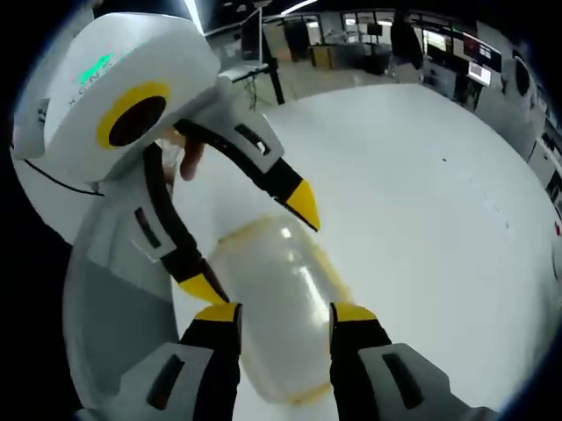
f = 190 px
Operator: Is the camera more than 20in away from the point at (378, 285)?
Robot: No.
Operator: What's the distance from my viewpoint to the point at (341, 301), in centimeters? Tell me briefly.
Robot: The point at (341, 301) appears at a camera distance of 19.9cm.
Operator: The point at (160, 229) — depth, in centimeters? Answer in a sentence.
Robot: In this image, the depth of the point at (160, 229) is roughly 9.1cm.
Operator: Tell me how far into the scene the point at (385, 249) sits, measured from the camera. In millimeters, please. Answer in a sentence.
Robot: The camera sees the point at (385, 249) at a depth of 221mm.
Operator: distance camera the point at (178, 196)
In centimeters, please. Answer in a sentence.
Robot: Looking through the camera, the point at (178, 196) is about 38.5cm away.
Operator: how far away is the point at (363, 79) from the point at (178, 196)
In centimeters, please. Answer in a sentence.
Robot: In the real scene, the point at (178, 196) and the point at (363, 79) are separated by 391.5cm, point to point.
